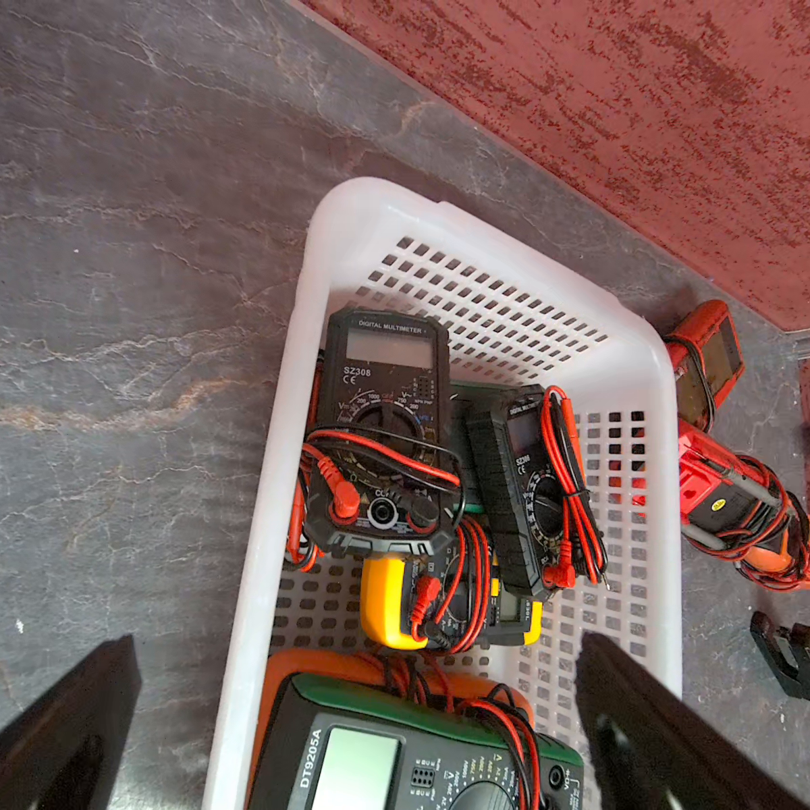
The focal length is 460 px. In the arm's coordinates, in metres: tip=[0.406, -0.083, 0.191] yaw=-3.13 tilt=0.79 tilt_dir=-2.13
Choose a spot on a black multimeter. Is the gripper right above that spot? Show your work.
Black multimeter: pixel (522, 493)
Where the gripper would land: (251, 590)
Offset right in the image ≈ 0.169 m
Offset up in the image ≈ 0.029 m
Image right, in the arm's axes = (cos(yaw), sin(yaw)) = (cos(-3.13), sin(-3.13)) = (-1.000, -0.012)
Image up, in the arm's axes = (-sin(yaw), cos(yaw)) = (0.012, -1.000)
Move = offset right × image right + offset up × image up = 0.169 × (-1.000, -0.012) + 0.029 × (0.012, -1.000) = (-0.169, -0.031) m
Goal = tip + move = (0.406, -0.083) + (-0.169, -0.031) = (0.237, -0.114) m
Length of the move = √((-0.169)² + (-0.031)²) = 0.172 m
Lined up (within 0.02 m)? 0.172 ≥ 0.02, so no
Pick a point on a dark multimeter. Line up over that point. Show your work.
Dark multimeter: pixel (360, 749)
Where the gripper would land: (251, 590)
Offset right in the image ≈ 0.054 m
Offset up in the image ≈ -0.069 m
Image right, in the arm's axes = (cos(yaw), sin(yaw)) = (cos(-3.13), sin(-3.13)) = (-1.000, -0.012)
Image up, in the arm's axes = (-sin(yaw), cos(yaw)) = (0.012, -1.000)
Move = offset right × image right + offset up × image up = 0.054 × (-1.000, -0.012) + (-0.069) × (0.012, -1.000) = (-0.055, 0.068) m
Goal = tip + move = (0.406, -0.083) + (-0.055, 0.068) = (0.351, -0.015) m
Length of the move = √((-0.055)² + 0.068²) = 0.087 m
Lined up already (within 0.02 m)? 0.087 ≥ 0.02, so no
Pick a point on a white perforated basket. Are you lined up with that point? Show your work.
White perforated basket: pixel (400, 251)
Where the gripper would land: (251, 590)
Offset right in the image ≈ 0.075 m
Offset up in the image ≈ 0.143 m
Image right, in the arm's axes = (cos(yaw), sin(yaw)) = (cos(-3.13), sin(-3.13)) = (-1.000, -0.012)
Image up, in the arm's axes = (-sin(yaw), cos(yaw)) = (0.012, -1.000)
Move = offset right × image right + offset up × image up = 0.075 × (-1.000, -0.012) + 0.143 × (0.012, -1.000) = (-0.073, -0.144) m
Goal = tip + move = (0.406, -0.083) + (-0.073, -0.144) = (0.333, -0.227) m
Length of the move = √((-0.073)² + (-0.144)²) = 0.161 m
Lined up (within 0.02 m)? 0.161 ≥ 0.02, so no
